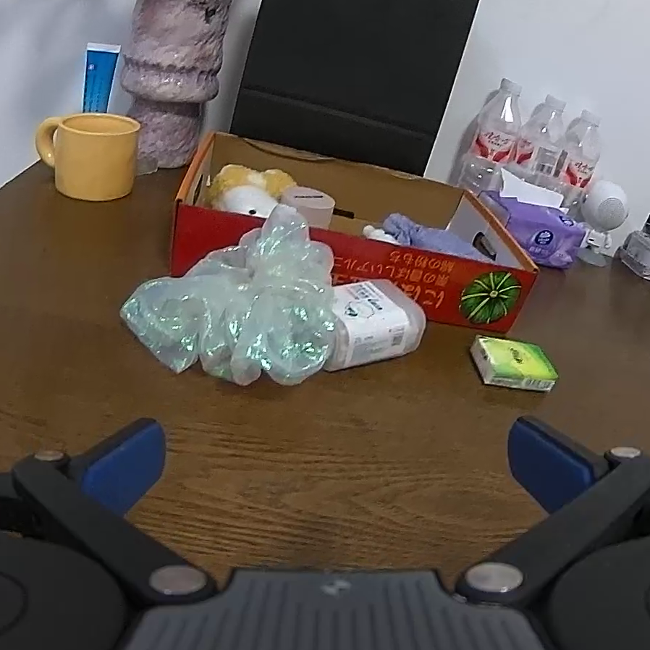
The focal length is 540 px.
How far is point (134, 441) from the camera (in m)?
0.116
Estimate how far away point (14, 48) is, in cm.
66.4
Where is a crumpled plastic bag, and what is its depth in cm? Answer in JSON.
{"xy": [237, 321], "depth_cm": 31.9}
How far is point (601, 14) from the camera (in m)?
0.687
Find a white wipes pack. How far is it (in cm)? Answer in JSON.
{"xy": [375, 321], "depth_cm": 38.9}
